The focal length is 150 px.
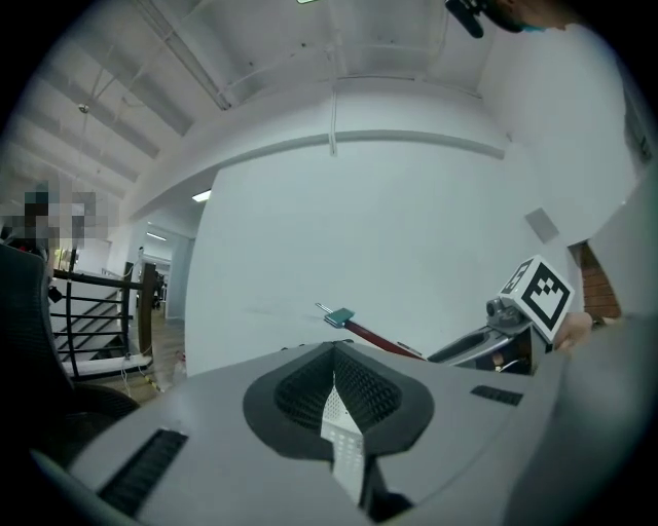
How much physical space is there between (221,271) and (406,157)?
129.9 cm

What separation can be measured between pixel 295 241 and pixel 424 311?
679 millimetres

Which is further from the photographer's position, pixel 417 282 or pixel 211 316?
pixel 211 316

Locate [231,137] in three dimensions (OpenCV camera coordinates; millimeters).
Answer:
(-1010, -1253, 1130)

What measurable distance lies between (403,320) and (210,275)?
113.8 cm

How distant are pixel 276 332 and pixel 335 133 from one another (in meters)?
1.220

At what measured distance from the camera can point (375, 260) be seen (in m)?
0.676

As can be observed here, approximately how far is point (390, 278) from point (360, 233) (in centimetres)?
24.7

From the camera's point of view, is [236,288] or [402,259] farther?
[236,288]

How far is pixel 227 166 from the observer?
107.0 cm

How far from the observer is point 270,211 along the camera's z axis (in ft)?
2.783

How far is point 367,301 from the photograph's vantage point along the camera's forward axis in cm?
64.7

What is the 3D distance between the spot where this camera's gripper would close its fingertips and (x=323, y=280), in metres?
0.595

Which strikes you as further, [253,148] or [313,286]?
[253,148]

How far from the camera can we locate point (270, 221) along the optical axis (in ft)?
2.730

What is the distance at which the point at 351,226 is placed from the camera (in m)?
0.730

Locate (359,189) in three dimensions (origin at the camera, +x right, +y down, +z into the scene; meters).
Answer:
(0.133, -0.384, 0.762)

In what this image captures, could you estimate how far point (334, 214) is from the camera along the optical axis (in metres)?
0.760

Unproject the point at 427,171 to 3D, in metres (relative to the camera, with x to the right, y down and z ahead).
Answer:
(0.515, -0.510, 0.713)

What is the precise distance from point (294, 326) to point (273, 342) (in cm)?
14.7

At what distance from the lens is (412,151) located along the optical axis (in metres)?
0.752

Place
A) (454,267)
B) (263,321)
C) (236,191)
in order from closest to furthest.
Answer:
(454,267)
(263,321)
(236,191)

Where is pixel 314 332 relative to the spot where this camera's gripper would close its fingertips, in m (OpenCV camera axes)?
(-0.096, 0.258, 0.551)

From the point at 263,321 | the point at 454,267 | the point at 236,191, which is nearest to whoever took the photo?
the point at 454,267

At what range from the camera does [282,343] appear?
68.0 centimetres

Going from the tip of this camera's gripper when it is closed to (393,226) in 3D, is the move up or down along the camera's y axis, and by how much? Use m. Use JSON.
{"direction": "up", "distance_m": 0.224}

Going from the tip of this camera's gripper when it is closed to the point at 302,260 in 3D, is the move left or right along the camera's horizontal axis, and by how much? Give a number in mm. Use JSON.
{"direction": "left", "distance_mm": 157}
